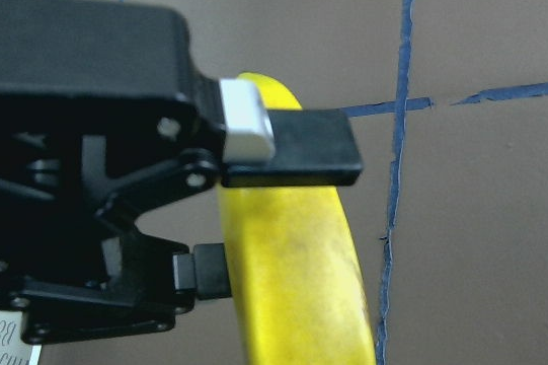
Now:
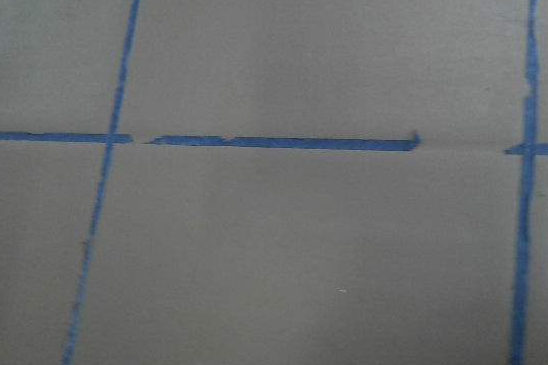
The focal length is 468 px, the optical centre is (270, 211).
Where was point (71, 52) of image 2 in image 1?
[333, 18]
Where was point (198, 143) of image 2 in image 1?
[543, 93]
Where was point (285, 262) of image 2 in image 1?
out of view
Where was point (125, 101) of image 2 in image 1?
[416, 59]
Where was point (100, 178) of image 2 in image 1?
[394, 156]
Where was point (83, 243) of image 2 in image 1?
[379, 240]
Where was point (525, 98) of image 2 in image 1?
out of view
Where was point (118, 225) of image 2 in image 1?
[428, 213]
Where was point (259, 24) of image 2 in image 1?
out of view
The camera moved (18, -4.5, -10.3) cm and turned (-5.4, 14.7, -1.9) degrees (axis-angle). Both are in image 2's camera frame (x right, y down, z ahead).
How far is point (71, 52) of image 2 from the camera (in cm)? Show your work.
In image 1: (333, 18)
Lens distortion: small
With the camera's turn undone = (333, 18) rotated by (5.4, -14.7, 1.9) degrees = (220, -35)
Disparity in x = 220 - 71 = 149 px
Pixels from centre = 220 - 270 = -50 px
Depth = (focal length · move right - pixels from centre · move ahead) / disparity = (468 · 18 - (-50) · (-10.3)) / 149 = (8424 - 515) / 149 = 7909 / 149 = 53.1 cm
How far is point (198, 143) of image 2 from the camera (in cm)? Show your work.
In image 1: (543, 93)
Lens distortion: small
With the camera's turn undone = (543, 93) rotated by (5.4, -14.7, 1.9) degrees = (409, 67)
Disparity in x = 409 - 198 = 211 px
Pixels from centre = 409 - 270 = 139 px
Depth = (focal length · move right - pixels from centre · move ahead) / disparity = (468 · 18 - 139 · (-10.3)) / 211 = (8424 - (-1431.7)) / 211 = 9855.7 / 211 = 46.7 cm
